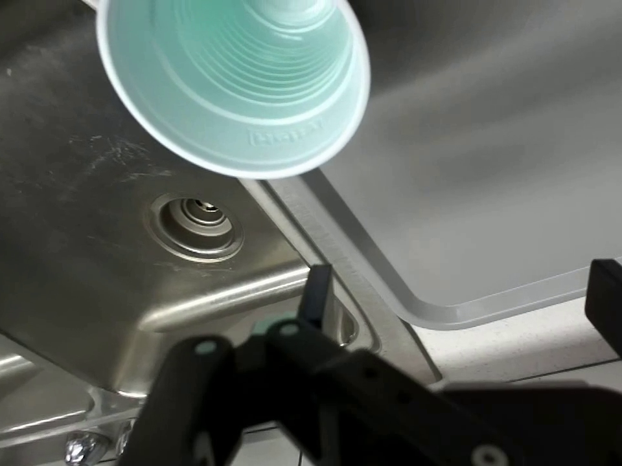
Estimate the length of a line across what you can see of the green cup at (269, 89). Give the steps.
True size ≈ 9.2 cm
Edges: (115, 89), (368, 89)
Size in the image = 368 - 115 = 253 px
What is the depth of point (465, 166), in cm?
33.9
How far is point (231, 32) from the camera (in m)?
0.238
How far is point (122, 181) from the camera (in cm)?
52.2
